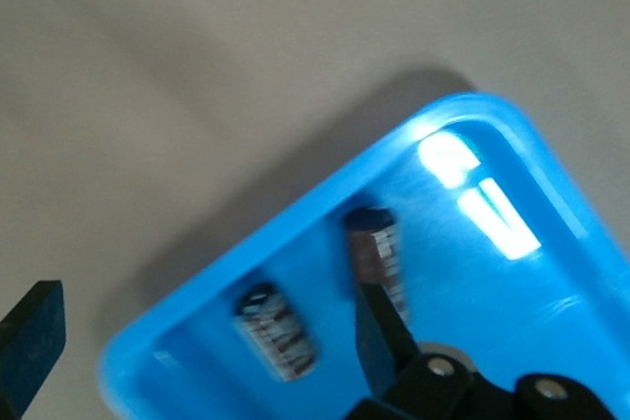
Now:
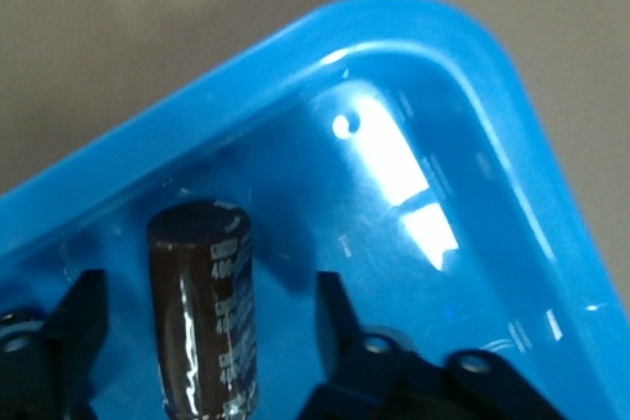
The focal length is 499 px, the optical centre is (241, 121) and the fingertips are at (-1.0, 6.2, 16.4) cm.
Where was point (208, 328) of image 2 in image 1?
[381, 274]
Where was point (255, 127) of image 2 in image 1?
[389, 165]
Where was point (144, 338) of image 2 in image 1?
[336, 293]
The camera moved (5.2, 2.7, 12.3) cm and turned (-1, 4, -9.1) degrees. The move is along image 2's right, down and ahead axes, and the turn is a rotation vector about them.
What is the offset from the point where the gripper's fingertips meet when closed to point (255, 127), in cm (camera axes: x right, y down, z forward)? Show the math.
Match in image 1: (389, 165)
Lens distortion: small
Corrected for the turn = (389, 165) rotated by (1, -4, 9.1) degrees = (344, 175)
Parallax in x = 344 − 255 = 89 px
Pixels from centre = 344 − 241 = 103 px
Depth = (focal length × move right − pixels from centre × move ahead) ÷ parallax = (499 × 5.2 − 103 × 12.3) ÷ 89 = (2594.8 − 1266.9) ÷ 89 = 1327.9 ÷ 89 = 14.9 cm
Right of the camera = (x − centre x) × depth ÷ focal length = (255 − 241) × 14.9 ÷ 499 = 0.4 cm
Down from the camera = (y − centre y) × depth ÷ focal length = (127 − 121) × 14.9 ÷ 499 = 0.2 cm
From the fingertips = (right, down, depth) − fingertips = (0.4, 0.2, 14.9) − (-1.0, 6.2, 16.4) = (1.4, -6.0, -1.5) cm
Between the fingers? no
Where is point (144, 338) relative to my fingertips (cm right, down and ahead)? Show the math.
Match in image 1: (336, 293)
Lens distortion: small
Corrected for the turn = (336, 293) rotated by (1, -4, 9.1) degrees = (273, 292)
Parallax in x = 273 − 144 = 129 px
Pixels from centre = 273 − 241 = 32 px
Depth = (focal length × move right − pixels from centre × move ahead) ÷ parallax = (499 × 5.2 − 32 × 12.3) ÷ 129 = (2594.8 − 393.6) ÷ 129 = 2201.2 ÷ 129 = 17.1 cm
Right of the camera = (x − centre x) × depth ÷ focal length = (144 − 241) × 17.1 ÷ 499 = -3.3 cm
Down from the camera = (y − centre y) × depth ÷ focal length = (338 − 121) × 17.1 ÷ 499 = 7.4 cm
From the fingertips = (right, down, depth) − fingertips = (-3.3, 7.4, 17.1) − (-1.0, 6.2, 16.4) = (-2.3, 1.2, 0.7) cm
Between the fingers? maybe
